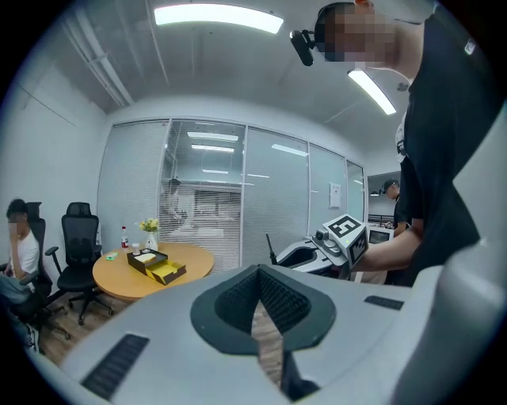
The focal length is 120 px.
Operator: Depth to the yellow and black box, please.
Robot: 617 millimetres
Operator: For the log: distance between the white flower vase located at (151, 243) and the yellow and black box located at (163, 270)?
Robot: 317 millimetres
